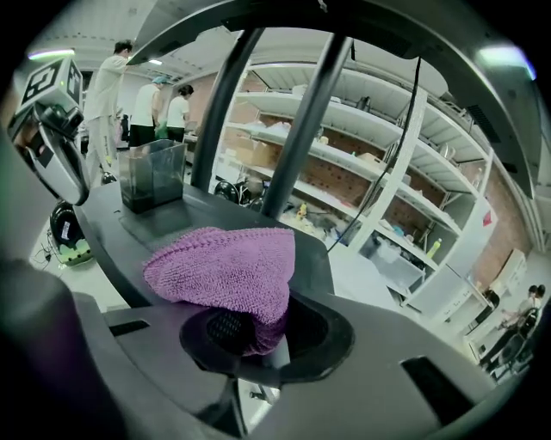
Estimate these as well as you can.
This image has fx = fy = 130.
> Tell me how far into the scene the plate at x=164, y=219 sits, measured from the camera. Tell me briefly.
Roughly 0.16 m from the viewpoint.
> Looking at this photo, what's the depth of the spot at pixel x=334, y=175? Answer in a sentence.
The camera is 1.60 m from the spot at pixel x=334, y=175.
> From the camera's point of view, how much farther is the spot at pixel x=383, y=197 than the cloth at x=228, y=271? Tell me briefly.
0.82 m behind.
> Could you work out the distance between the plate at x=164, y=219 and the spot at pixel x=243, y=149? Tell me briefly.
1.35 m
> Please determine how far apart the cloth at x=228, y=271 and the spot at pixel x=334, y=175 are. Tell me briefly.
Looks like 1.85 m.
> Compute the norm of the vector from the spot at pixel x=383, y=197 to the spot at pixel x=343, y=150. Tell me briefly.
Estimated: 0.91 m.
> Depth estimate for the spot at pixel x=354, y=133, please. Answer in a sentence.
Its depth is about 1.27 m.
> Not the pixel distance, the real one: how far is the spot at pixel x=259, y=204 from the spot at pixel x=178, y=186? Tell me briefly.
Around 1.02 m, point to point.
